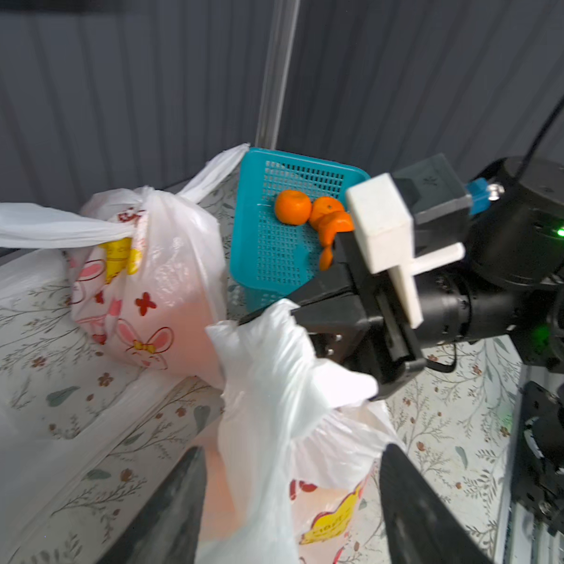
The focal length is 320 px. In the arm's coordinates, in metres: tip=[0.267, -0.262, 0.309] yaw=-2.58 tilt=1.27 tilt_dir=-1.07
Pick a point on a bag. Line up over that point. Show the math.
Bag: pixel (148, 267)
Going straight down, the gripper lands: below the picture
Offset right in the picture ~ -0.125 m
Offset up in the picture ~ 0.222 m
Picture right, in the arm's axes = (cos(yaw), sin(yaw)) = (cos(-2.58), sin(-2.58)) = (-0.846, -0.533)
Picture up, in the arm's axes = (-sin(yaw), cos(yaw)) = (0.533, -0.846)
Move = offset right * picture right + offset up * picture up = -0.125 * (-0.846, -0.533) + 0.222 * (0.533, -0.846) = (0.224, -0.121) m
New position = tip + move = (0.267, -0.262) + (0.224, -0.121) = (0.491, -0.383) m
Length of the move = sqrt(0.224**2 + (-0.121)**2) = 0.255 m
Lined up before moving (within 0.02 m)? 0.255 >= 0.02, so no
